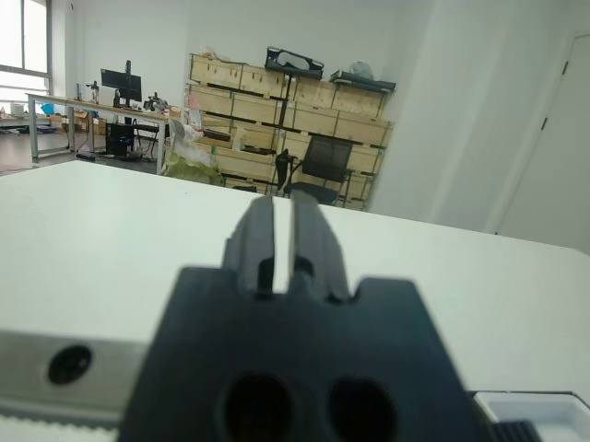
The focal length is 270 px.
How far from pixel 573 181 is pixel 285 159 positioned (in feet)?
7.123

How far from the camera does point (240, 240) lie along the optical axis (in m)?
0.084

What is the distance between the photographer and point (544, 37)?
193.9 cm

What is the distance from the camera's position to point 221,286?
0.192ft

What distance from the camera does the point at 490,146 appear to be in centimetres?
224.1

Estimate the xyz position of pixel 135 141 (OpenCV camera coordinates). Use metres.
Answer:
(-2.208, -1.238, 4.121)

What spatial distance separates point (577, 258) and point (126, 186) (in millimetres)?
1036

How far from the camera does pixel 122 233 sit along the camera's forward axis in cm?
36.4

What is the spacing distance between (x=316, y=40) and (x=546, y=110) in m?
2.200

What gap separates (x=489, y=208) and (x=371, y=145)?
1.190 metres

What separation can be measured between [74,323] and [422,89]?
2833mm

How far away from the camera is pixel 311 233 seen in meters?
0.087

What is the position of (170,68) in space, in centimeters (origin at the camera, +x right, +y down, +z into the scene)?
(-156.1, -216.6, 379.9)

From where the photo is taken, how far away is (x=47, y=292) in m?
0.235

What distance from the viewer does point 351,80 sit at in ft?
8.698

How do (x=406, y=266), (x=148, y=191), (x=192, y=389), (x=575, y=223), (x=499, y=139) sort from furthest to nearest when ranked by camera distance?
(x=499, y=139), (x=575, y=223), (x=148, y=191), (x=406, y=266), (x=192, y=389)

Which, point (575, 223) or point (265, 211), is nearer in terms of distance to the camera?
point (265, 211)

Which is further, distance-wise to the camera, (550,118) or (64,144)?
(64,144)

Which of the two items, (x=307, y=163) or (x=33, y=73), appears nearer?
(x=307, y=163)

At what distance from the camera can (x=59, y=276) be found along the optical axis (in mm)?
258

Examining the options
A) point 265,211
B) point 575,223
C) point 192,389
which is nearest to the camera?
point 192,389

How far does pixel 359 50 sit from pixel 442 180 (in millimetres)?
1678

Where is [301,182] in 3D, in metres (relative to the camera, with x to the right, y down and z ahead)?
(0.207, -0.405, 2.751)
